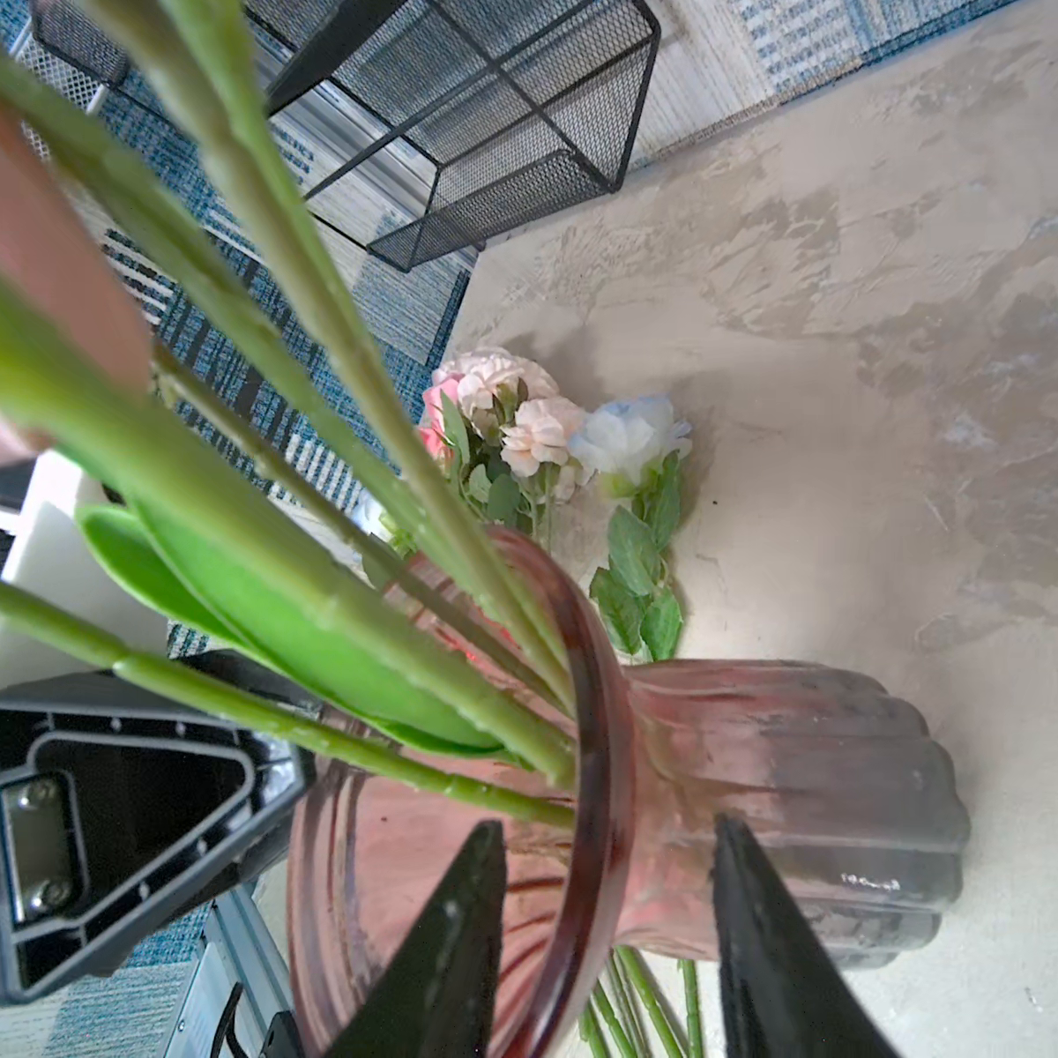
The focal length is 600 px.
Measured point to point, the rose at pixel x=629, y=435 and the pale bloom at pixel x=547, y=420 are 0.09 meters apart.
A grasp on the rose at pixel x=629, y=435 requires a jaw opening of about 0.06 meters.
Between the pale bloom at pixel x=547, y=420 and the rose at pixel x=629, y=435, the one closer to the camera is the rose.
